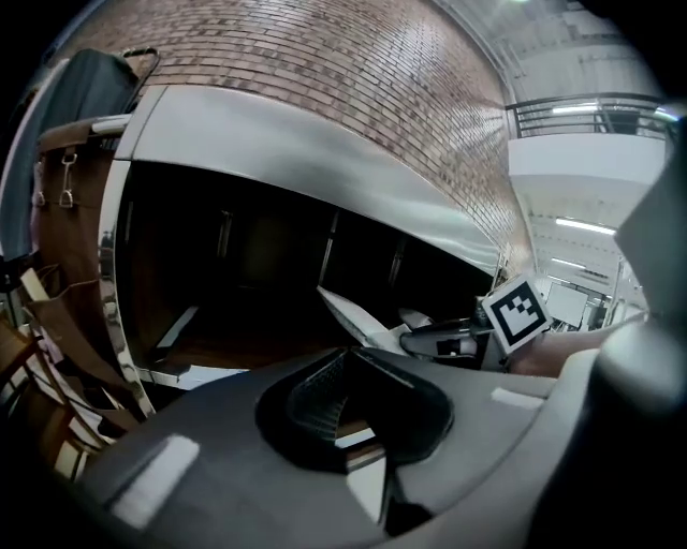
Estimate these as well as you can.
- Distance of the surface at (x=257, y=269) from the lens in centimetres? Digits only.
= 52.3
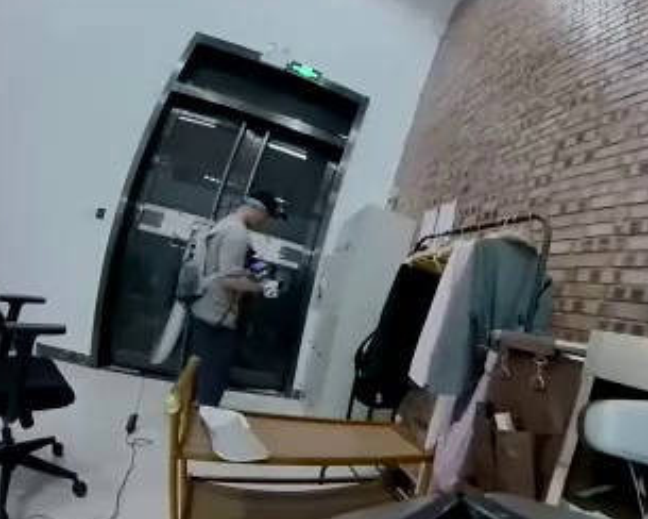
- Distance of the cart at (x=302, y=456) from the lens in centimetres? Digits only.
= 69.7
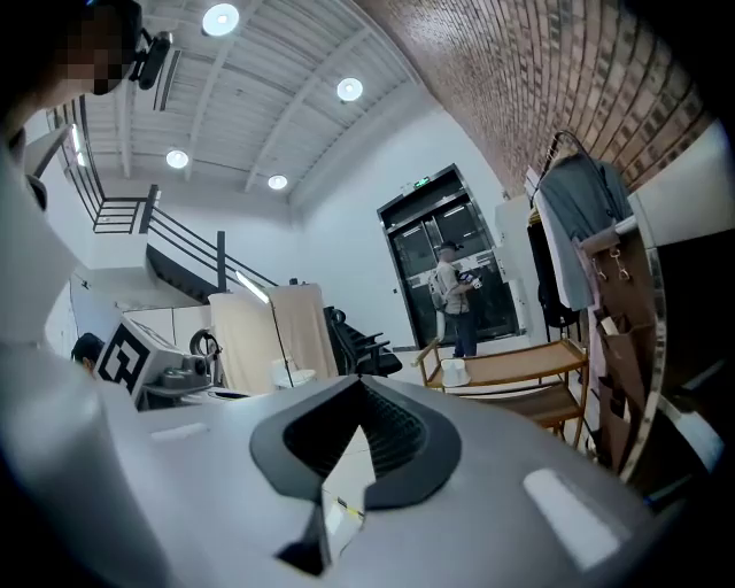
- Distance of the surface at (x=248, y=172) from the lens in centimetres? Digits only.
= 419.2
